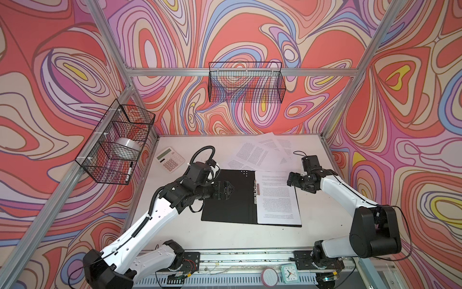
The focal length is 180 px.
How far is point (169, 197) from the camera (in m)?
0.494
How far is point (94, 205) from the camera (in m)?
0.713
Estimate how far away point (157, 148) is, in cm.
116.1
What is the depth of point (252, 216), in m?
0.874
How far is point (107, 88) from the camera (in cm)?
79.8
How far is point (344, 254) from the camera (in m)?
0.547
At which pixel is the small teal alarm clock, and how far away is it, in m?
(290, 272), 0.705 m
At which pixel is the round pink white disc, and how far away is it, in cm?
(270, 277), 67.9 cm
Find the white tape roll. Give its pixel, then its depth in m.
(127, 144), 0.752 m
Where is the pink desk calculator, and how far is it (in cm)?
(169, 158), 107.1 cm
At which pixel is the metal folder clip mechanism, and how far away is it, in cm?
(256, 185), 97.3 cm
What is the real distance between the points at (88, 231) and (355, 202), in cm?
92.8
